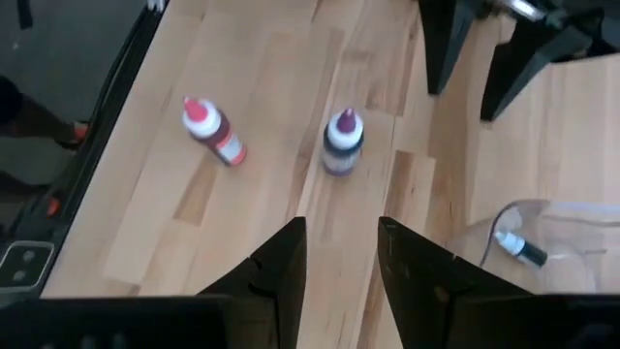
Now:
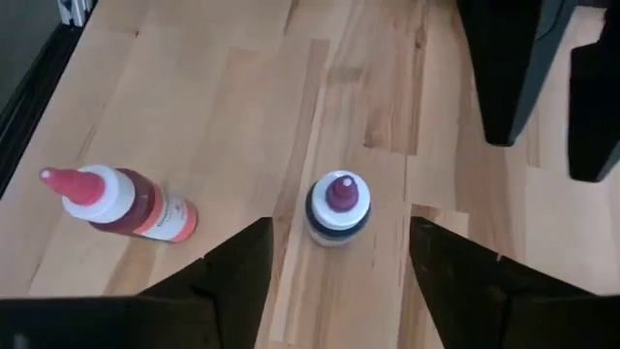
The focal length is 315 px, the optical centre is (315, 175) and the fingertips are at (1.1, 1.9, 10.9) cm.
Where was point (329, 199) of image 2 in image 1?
[340, 125]
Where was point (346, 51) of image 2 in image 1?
[357, 38]
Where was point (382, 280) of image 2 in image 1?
[371, 200]
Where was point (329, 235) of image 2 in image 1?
[338, 154]
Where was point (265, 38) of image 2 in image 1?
[297, 24]
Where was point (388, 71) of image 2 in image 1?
[388, 54]
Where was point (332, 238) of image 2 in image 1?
[340, 158]
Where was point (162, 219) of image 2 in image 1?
[229, 144]
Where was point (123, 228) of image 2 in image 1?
[211, 141]
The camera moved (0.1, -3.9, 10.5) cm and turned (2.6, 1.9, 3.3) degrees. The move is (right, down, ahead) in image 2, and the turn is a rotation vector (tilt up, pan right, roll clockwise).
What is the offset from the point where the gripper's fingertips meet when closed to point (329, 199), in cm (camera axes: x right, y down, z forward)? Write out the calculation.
Same point in image 1: (340, 125)
Lens distortion: small
With the camera's turn undone = (340, 125) rotated by (-2.6, -1.9, -3.3) degrees = (327, 139)
Shift in y = 139 - 199 = -60 px
Pixels from centre = 139 - 175 = -36 px
Depth = (focal length * move down - pixels from centre * move ahead) / shift = (315 * (-3.9) - (-36) * 10.5) / (-60) = (-1228.5 - (-378)) / (-60) = -850.5 / (-60) = 14.2 cm
Right of the camera = (x - centre x) * depth / focal length = (329 - 315) * 14.2 / 315 = 0.6 cm
Down from the camera = (y - centre y) * depth / focal length = (199 - 175) * 14.2 / 315 = 1.1 cm
From the fingertips = (right, down, depth) - fingertips = (0.6, 1.1, 14.2) - (1.1, 1.9, 10.9) = (-0.5, -0.8, 3.3) cm
Between the fingers? no
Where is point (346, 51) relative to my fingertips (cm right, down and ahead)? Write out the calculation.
Same point in image 1: (357, 38)
Lens distortion: small
With the camera's turn undone = (357, 38) rotated by (-2.6, -1.9, -3.3) degrees = (338, 53)
Shift in x = 338 - 346 = -8 px, too small to triangulate
Estimated depth ~ 28.5 cm
Right of the camera = (x - centre x) * depth / focal length = (346 - 315) * 28.5 / 315 = 2.8 cm
Down from the camera = (y - centre y) * depth / focal length = (51 - 175) * 28.5 / 315 = -11.2 cm
From the fingertips = (right, down, depth) - fingertips = (2.8, -11.2, 28.5) - (1.1, 1.9, 10.9) = (1.7, -13.1, 17.6) cm
Between the fingers? no
